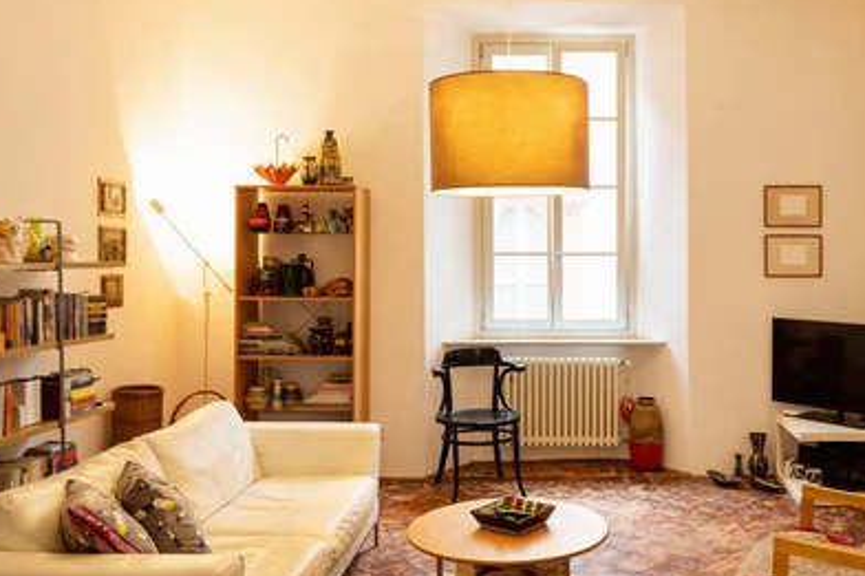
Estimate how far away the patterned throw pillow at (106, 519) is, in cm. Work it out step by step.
Edge pixels: (62, 540), (152, 540)
Real size ≈ 26.5 cm
Size in pixels = 152 - 62 = 90 px
Focal length ≈ 900 px
Distance from the camera = focal length * real size / size in pixels = 900 * 26.5 / 90 = 265.0 cm
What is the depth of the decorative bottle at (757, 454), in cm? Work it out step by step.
Edge pixels: (758, 431), (758, 478)
Real size ≈ 31.1 cm
Size in pixels = 478 - 431 = 47 px
Distance from the camera = focal length * real size / size in pixels = 900 * 31.1 / 47 = 595.5 cm
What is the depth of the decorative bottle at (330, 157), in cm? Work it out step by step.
Edge pixels: (326, 129), (332, 184)
Real size ≈ 35.7 cm
Size in pixels = sqrt((332 - 326)^2 + (184 - 129)^2) = 55 px
Distance from the camera = focal length * real size / size in pixels = 900 * 35.7 / 55 = 584.2 cm
